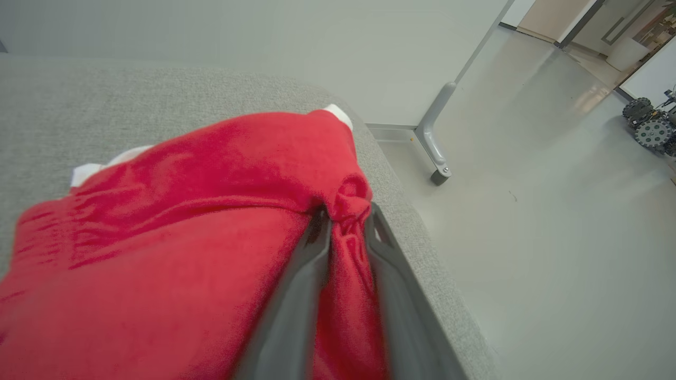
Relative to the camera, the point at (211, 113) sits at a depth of 0.21m.
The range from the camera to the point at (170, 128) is 0.18m.
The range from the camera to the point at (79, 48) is 0.40m.
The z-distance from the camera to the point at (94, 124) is 0.16m.
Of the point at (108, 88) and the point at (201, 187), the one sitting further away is the point at (108, 88).
